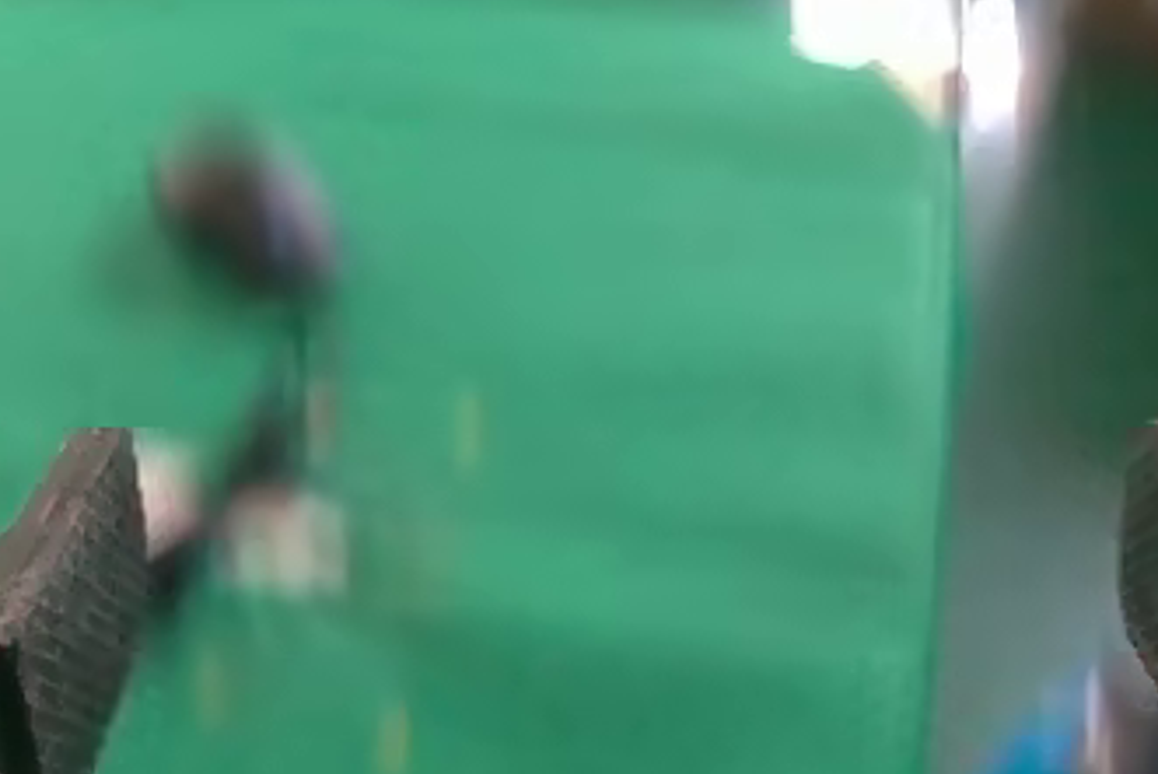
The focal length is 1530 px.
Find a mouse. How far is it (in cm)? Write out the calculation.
Pixel: (246, 211)
Edges: (169, 151), (334, 275)
Apparent span = √((334 - 169)² + (275 - 151)²) = 206 px
Actual span ≈ 9.3 cm
Distance = focal length × actual span / apparent span = 1530 × 9.3 / 206 = 69.1 cm
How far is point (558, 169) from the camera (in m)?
0.727
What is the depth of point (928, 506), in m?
0.592
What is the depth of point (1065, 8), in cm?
218.6
